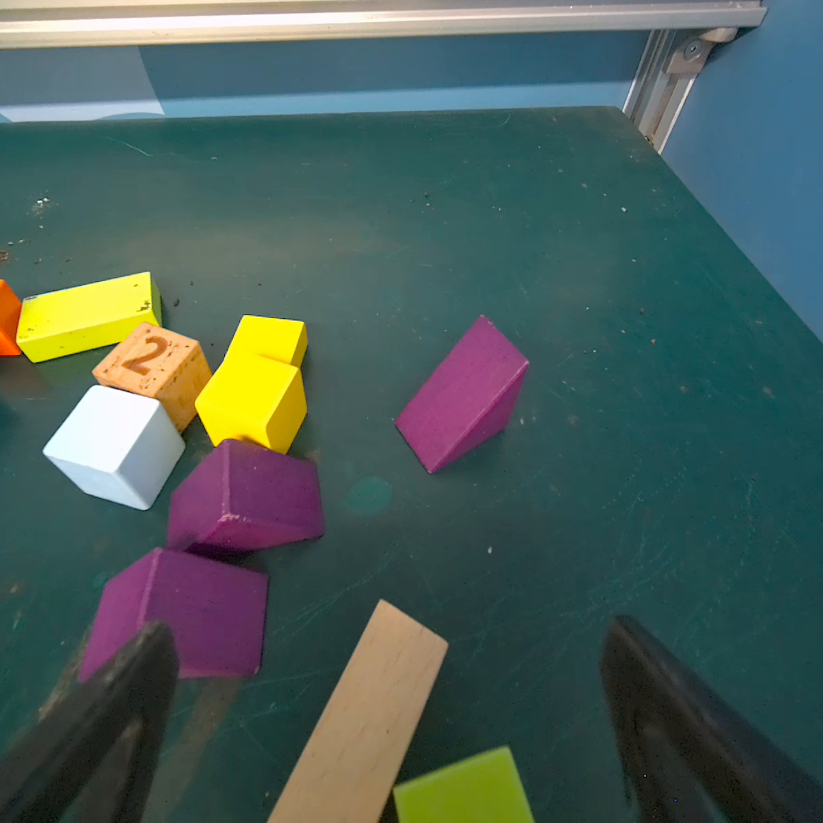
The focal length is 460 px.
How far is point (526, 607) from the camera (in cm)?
16.3
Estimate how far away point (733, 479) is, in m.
0.196
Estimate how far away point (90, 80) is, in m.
0.357
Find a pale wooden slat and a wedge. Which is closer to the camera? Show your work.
Pale wooden slat: pixel (360, 712), depth ≈ 13.1 cm
Wedge: pixel (460, 395), depth ≈ 18.7 cm
Depths: 13.1 < 18.7
Closer: pale wooden slat
